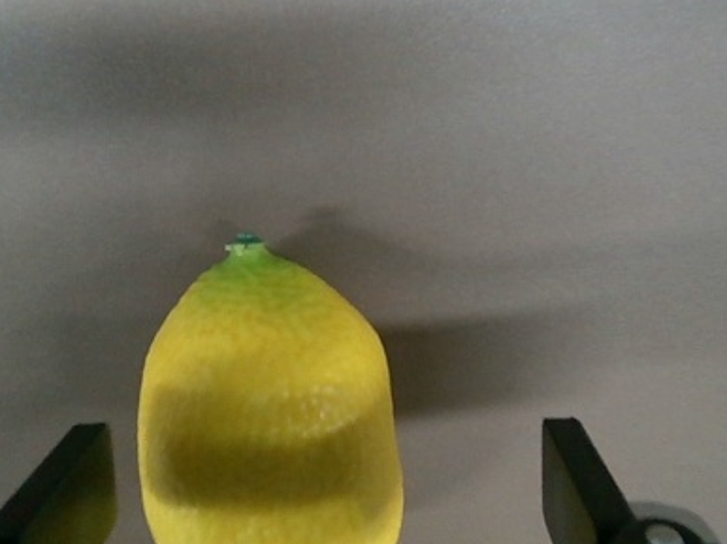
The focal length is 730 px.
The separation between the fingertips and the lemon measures 0.8 inches.
